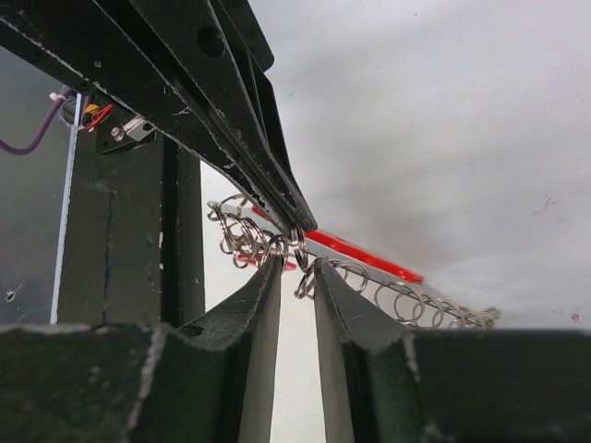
Which has more distance from the camera: the spot at (271, 279) or the spot at (19, 330)? Use a full sentence. -> From the camera's viewpoint, the farther of the spot at (19, 330) and the spot at (271, 279) is the spot at (271, 279).
Looking at this photo, what's the depth of the spot at (49, 171) in metres? Round it. Use a full sentence. -> The camera's distance to the spot at (49, 171) comes out to 0.41 m.
Give me the range from the camera to the spot at (205, 242). Give it in metres. Round it. Use a full sentence. -> The spot at (205, 242) is at a depth of 0.31 m.
What depth would a depth sensor at the camera report for the spot at (407, 201) in metres? Round it. Use a full sentence. -> The depth of the spot at (407, 201) is 0.26 m.
At what distance from the camera does the spot at (418, 385) appear in metres? Round it. Use a full sentence. -> Measured from the camera, the spot at (418, 385) is 0.03 m away.
